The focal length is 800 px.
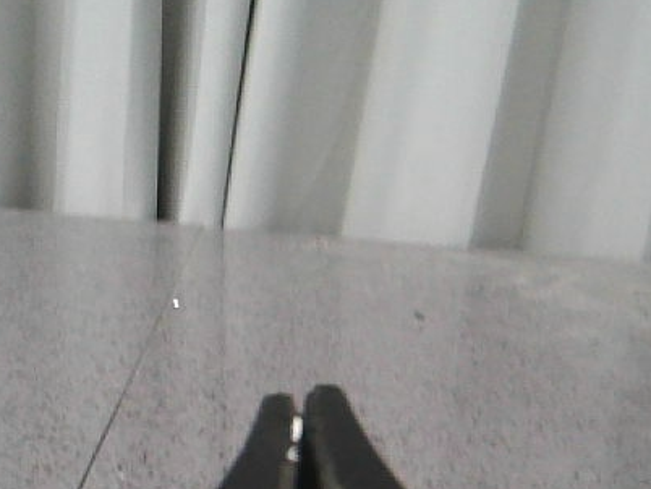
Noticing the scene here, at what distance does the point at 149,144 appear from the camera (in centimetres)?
71.0

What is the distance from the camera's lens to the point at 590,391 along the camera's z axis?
1.498 ft

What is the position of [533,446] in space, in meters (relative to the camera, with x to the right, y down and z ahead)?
(0.100, 0.097, 0.389)

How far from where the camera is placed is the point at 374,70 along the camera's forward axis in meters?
0.732

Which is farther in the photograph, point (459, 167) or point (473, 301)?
point (459, 167)

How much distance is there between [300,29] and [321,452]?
0.630 m

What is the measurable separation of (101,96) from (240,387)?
0.378 m

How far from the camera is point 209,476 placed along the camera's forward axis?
0.333 meters

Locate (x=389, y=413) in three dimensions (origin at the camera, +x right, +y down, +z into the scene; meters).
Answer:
(0.032, 0.085, 0.405)

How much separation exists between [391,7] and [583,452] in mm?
455

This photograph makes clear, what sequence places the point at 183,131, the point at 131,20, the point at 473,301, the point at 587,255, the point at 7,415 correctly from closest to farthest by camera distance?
the point at 7,415 < the point at 473,301 < the point at 131,20 < the point at 183,131 < the point at 587,255

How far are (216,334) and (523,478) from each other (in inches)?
7.87

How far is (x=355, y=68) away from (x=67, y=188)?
286 millimetres

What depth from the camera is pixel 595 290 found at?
25.20 inches

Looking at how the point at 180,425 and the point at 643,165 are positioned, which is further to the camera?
the point at 643,165

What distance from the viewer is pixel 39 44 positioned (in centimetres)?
70.0

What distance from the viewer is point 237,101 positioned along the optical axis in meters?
0.705

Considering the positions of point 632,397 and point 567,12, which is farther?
point 567,12

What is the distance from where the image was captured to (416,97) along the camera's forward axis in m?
0.725

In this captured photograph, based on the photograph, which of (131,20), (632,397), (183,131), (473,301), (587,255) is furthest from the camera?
(587,255)

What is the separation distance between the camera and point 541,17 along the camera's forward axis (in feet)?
2.327

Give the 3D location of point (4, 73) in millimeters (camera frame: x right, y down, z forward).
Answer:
(-283, -150, 695)

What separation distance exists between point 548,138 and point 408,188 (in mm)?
141
